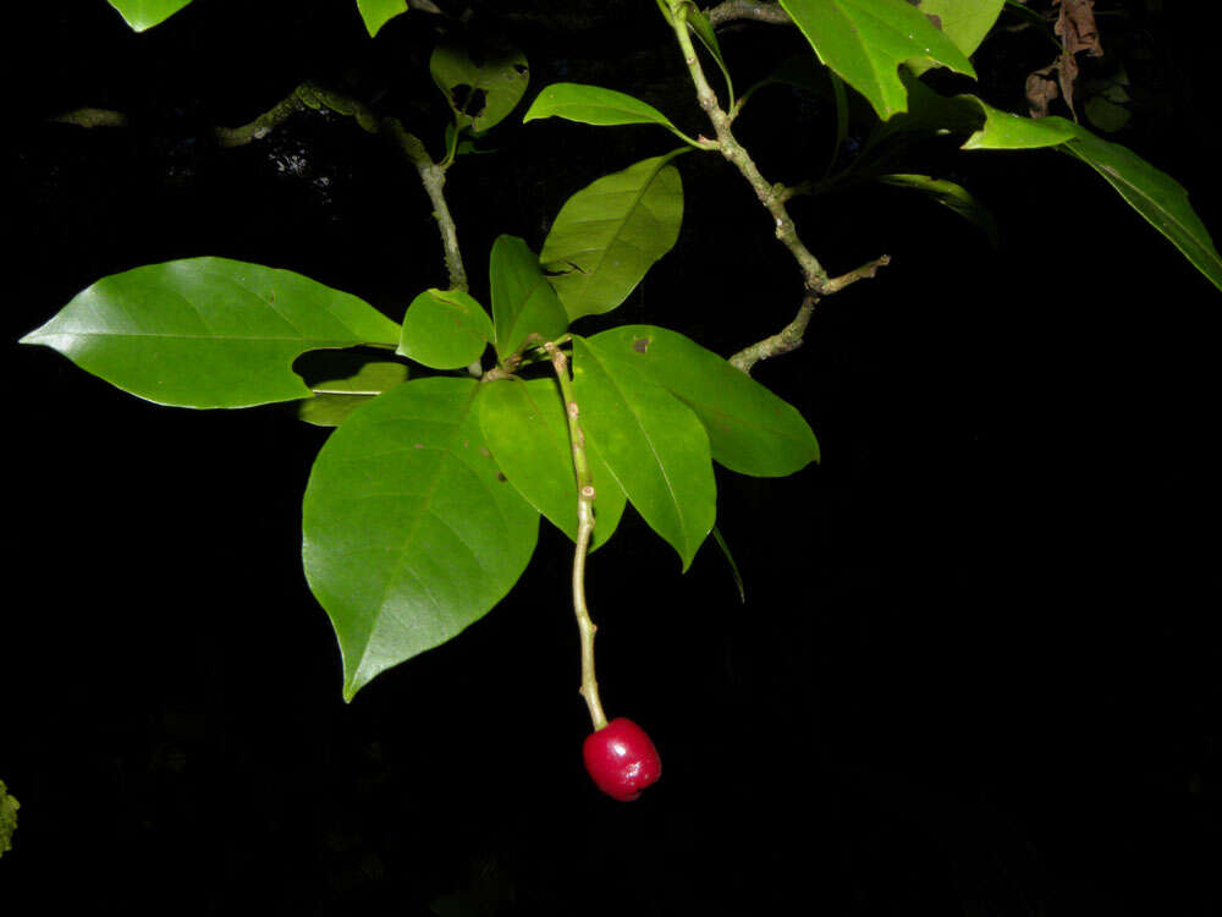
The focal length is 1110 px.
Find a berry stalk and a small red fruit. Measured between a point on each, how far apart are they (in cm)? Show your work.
Berry stalk: at (583, 536), depth ~ 22.3 cm
Small red fruit: at (621, 759), depth ~ 22.4 cm
Offset across the image ~ 4.6 cm
Depth offset = 22.4 - 22.3 = 0.1 cm
Total distance = sqrt(offset across the image**2 + depth offset**2) = sqrt(4.6**2 + 0.1**2) = 4.6 cm
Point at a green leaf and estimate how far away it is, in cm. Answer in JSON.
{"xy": [208, 331], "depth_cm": 23.8}
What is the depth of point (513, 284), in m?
0.260
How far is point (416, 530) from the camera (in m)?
0.213
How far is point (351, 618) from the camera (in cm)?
20.0
